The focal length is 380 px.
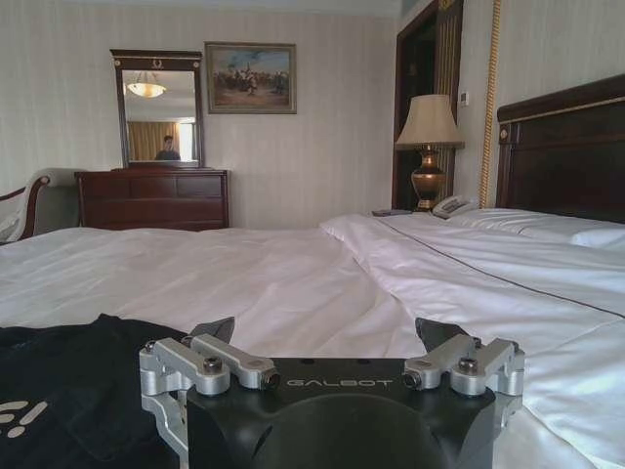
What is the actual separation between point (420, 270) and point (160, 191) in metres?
2.67

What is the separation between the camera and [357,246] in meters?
1.17

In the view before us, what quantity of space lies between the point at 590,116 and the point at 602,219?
1.321ft

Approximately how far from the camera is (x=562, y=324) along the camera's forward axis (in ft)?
1.60

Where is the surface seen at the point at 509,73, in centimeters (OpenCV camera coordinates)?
(105.8, -86.2, 199.2)

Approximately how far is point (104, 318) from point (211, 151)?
10.129 feet

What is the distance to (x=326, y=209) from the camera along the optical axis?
12.273 feet

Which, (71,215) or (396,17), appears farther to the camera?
(396,17)

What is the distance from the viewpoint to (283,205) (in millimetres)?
3679

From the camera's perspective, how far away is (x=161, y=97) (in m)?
3.34

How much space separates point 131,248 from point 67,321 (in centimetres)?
60.1

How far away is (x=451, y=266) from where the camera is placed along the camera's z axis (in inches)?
32.14

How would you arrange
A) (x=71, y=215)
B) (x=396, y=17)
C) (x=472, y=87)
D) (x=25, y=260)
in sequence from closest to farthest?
(x=25, y=260), (x=472, y=87), (x=71, y=215), (x=396, y=17)

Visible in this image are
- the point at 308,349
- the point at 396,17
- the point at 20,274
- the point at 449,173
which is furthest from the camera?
the point at 396,17

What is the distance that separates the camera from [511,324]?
0.53 metres

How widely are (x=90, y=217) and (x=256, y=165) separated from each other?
146.1 centimetres

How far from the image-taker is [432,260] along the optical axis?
0.88m

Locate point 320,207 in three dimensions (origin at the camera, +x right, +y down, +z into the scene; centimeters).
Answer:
(12.4, -29.1, 372.9)

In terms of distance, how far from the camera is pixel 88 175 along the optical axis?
2.96 metres

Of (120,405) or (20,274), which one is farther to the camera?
(20,274)

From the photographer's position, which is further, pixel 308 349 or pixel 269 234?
pixel 269 234

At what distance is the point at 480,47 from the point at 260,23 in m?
2.00

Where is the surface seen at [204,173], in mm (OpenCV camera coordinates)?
(-834, -518, 3082)
